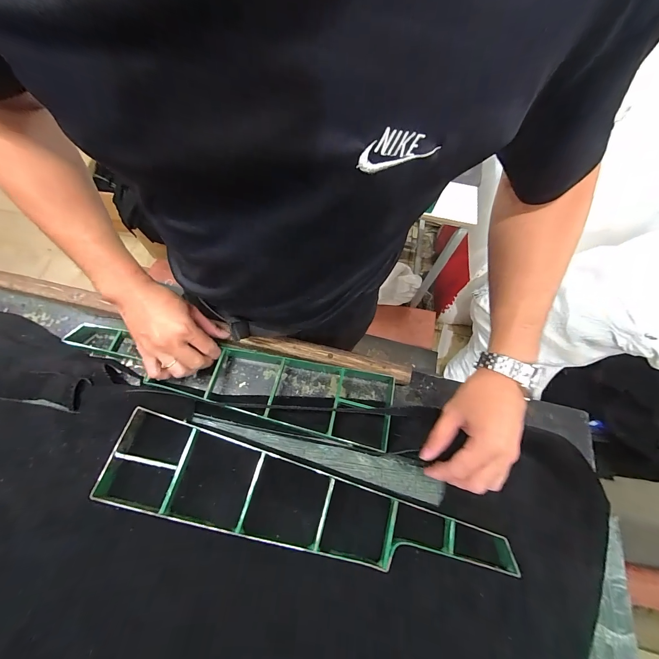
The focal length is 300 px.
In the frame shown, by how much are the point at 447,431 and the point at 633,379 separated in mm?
1280

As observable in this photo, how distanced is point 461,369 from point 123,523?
1435mm

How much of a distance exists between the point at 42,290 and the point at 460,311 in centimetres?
155.5

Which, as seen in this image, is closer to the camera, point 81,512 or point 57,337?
point 81,512

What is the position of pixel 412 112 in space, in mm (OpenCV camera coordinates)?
(44, -115, 163)

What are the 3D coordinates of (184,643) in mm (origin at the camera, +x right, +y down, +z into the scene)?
(-154, 334, 313)

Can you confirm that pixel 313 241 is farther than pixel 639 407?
No

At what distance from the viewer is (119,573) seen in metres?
0.336

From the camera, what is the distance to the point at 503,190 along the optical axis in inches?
14.31

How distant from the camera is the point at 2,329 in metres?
0.461

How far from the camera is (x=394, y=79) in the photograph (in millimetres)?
152

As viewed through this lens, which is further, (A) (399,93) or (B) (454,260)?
(B) (454,260)

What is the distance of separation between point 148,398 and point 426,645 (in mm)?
447

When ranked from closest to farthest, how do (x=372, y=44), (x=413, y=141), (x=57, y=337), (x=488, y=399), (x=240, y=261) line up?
(x=372, y=44) < (x=413, y=141) < (x=240, y=261) < (x=488, y=399) < (x=57, y=337)

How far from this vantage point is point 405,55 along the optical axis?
146mm

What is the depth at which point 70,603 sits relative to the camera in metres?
0.323

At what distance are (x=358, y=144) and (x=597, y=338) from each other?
1006 millimetres

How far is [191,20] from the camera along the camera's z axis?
5.51 inches

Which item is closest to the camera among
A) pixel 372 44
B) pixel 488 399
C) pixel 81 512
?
pixel 372 44

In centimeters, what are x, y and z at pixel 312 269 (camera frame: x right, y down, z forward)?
(-1.6, -5.4, 27.4)

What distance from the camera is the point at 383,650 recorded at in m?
0.315

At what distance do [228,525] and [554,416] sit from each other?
49.4 centimetres

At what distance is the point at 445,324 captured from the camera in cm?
174.2
